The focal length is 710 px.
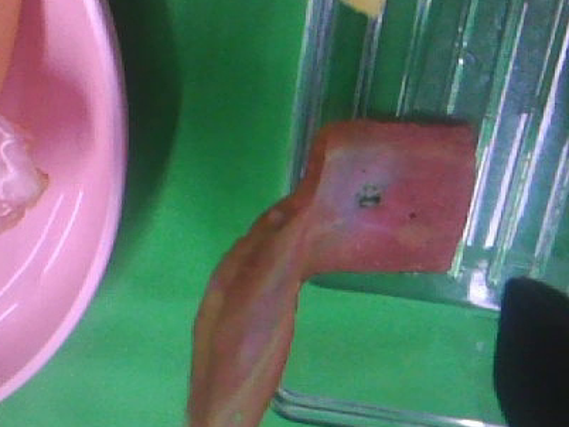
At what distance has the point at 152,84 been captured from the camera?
0.616 ft

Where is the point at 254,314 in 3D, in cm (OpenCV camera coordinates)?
(-0.5, 1.7, 12.0)

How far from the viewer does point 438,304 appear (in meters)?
0.214

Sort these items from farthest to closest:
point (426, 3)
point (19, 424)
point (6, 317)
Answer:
point (19, 424)
point (6, 317)
point (426, 3)

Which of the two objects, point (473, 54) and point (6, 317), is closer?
point (473, 54)

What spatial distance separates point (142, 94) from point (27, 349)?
0.251 ft

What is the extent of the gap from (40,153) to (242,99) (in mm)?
58

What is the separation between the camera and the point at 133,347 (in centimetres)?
22.4

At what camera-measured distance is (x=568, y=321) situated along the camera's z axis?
0.343 feet

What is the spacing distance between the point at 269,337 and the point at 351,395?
109mm

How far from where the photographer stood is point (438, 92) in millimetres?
188

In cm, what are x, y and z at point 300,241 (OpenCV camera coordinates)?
(0.3, 0.5, 13.6)

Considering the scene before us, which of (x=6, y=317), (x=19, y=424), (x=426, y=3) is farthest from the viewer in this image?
(x=19, y=424)

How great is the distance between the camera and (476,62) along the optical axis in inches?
7.29

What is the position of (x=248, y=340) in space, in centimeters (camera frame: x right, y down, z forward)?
(-0.6, 2.1, 12.1)

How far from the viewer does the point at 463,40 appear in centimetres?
18.3

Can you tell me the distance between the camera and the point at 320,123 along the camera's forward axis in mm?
191

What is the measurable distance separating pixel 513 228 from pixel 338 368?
0.067 m

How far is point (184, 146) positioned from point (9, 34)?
55mm

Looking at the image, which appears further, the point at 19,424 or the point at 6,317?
the point at 19,424

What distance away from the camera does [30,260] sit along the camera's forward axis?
19.9 centimetres

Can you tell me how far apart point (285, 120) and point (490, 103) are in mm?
54

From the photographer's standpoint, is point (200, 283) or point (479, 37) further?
point (200, 283)
